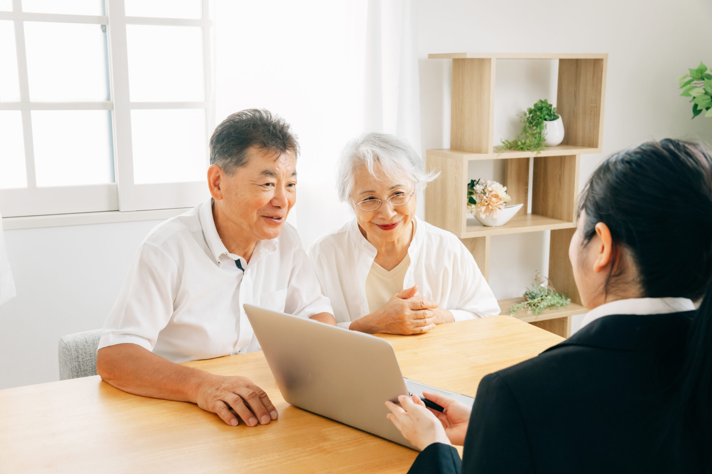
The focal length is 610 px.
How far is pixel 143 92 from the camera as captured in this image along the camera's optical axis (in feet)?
8.97

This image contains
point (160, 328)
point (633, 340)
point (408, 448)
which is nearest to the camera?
point (633, 340)

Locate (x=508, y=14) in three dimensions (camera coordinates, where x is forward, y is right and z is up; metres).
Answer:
(3.16, 0.79, 1.15)

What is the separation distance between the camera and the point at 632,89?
3533mm

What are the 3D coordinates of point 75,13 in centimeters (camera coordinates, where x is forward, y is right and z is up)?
(259, -119, 95)

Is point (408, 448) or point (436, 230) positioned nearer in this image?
point (408, 448)

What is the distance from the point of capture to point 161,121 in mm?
2797

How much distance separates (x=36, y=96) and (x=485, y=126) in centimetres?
198

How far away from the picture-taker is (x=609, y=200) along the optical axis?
2.60 ft

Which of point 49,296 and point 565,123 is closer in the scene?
point 49,296

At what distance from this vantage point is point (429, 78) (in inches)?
121

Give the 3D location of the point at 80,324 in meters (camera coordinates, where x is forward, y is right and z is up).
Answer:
(2.64, -1.19, -0.38)

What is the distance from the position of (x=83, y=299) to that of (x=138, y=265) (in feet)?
3.95

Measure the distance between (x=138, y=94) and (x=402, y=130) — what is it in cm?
121

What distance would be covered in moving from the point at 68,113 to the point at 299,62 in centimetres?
102

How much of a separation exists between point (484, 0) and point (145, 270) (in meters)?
2.31

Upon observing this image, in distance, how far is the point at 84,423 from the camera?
49.6 inches

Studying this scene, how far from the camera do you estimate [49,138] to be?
265 cm

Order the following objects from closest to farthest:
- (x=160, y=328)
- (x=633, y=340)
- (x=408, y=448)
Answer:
(x=633, y=340), (x=408, y=448), (x=160, y=328)

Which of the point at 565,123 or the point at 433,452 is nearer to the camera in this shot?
the point at 433,452

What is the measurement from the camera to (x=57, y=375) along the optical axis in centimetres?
266

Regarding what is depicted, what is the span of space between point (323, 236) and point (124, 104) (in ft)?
3.65

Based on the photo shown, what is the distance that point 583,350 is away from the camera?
770 mm
